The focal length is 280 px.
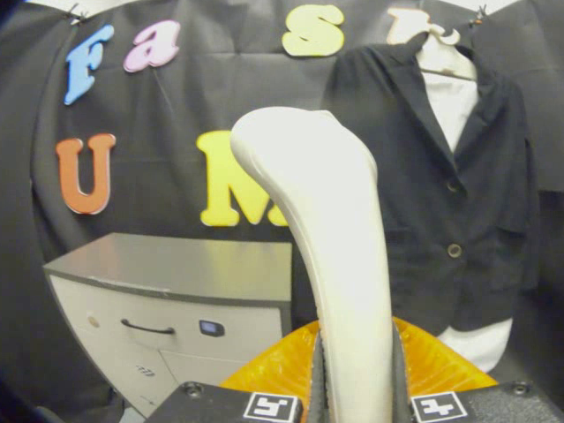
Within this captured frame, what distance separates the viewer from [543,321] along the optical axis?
0.39 m

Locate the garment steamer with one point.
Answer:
(328, 239)

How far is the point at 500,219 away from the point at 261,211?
53.8 centimetres

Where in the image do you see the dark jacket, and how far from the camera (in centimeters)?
(447, 187), 34.6 centimeters

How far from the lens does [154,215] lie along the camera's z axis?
73.0 cm

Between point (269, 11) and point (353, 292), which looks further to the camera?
point (269, 11)

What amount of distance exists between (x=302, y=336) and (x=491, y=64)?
92.2cm

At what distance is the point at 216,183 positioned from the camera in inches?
27.76

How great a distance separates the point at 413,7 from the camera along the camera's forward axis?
0.58 meters

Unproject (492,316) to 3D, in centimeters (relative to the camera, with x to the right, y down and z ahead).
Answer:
(31.9, 20.1, 32.9)

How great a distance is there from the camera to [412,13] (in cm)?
59.0

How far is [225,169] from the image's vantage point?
698mm

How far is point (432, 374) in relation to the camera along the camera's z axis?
7.5cm

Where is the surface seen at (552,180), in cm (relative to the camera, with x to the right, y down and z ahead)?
(55.6, -7.6, 38.9)

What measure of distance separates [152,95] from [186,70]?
0.12 m

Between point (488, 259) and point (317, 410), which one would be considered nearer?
point (317, 410)

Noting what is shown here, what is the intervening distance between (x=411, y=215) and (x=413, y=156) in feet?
0.31

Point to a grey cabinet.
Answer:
[178,301]

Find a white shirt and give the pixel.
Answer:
[452, 102]

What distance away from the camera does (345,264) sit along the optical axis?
0.11m
